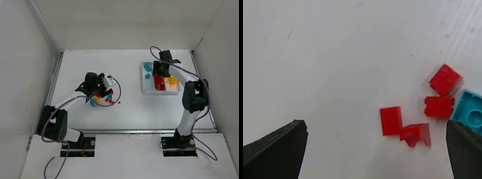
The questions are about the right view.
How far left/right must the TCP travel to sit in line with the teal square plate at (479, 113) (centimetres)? Estimate: 7.2 centimetres to the right.
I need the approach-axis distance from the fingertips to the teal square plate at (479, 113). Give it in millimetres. Around 28 millimetres forward.
